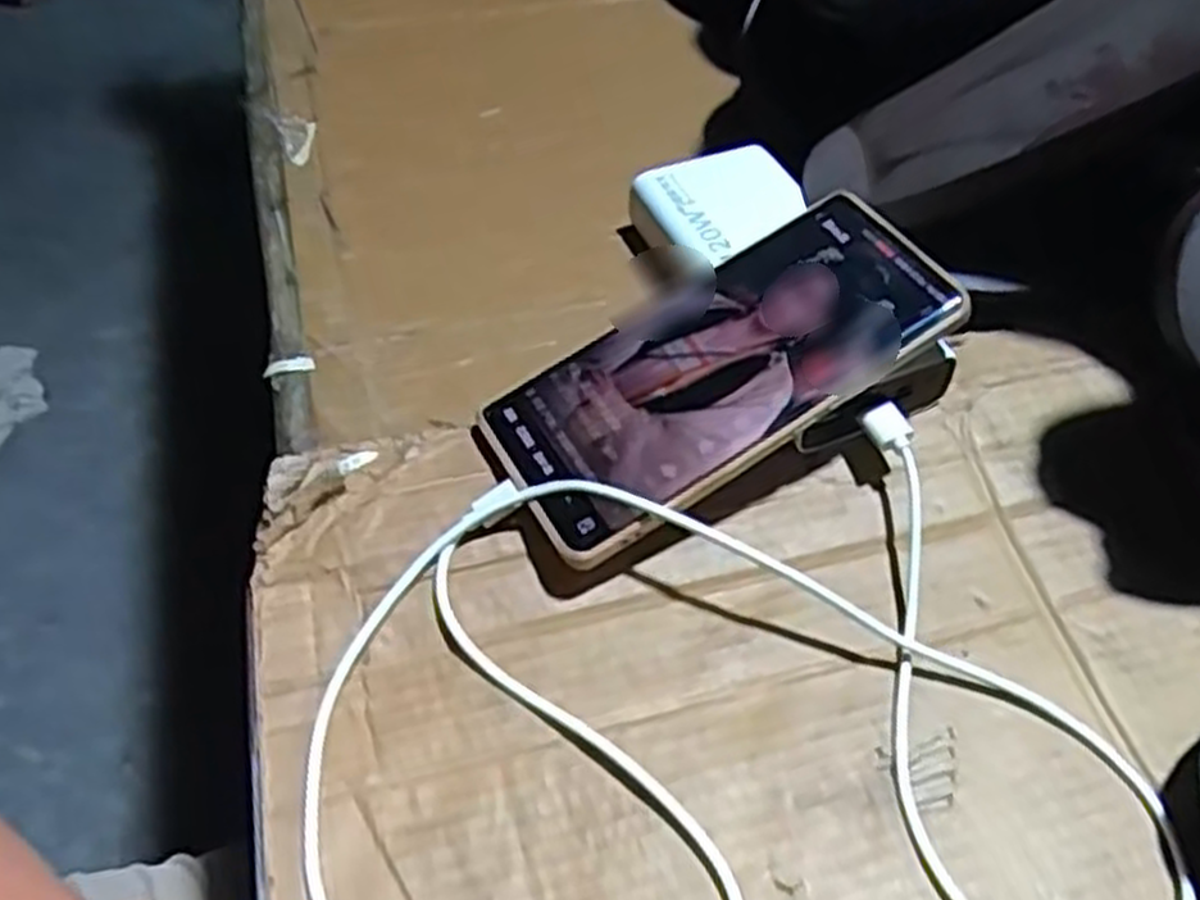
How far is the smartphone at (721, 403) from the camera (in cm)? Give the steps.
Opposite edges: (531, 513), (924, 252)
Real size across the line of sight ≈ 16.6 cm
Size in pixels = sqrt((924 - 531)^2 + (513 - 252)^2) = 472 px
Focal length ≈ 1030 px
Distance = focal length * real size / size in pixels = 1030 * 16.6 / 472 = 36.2 cm
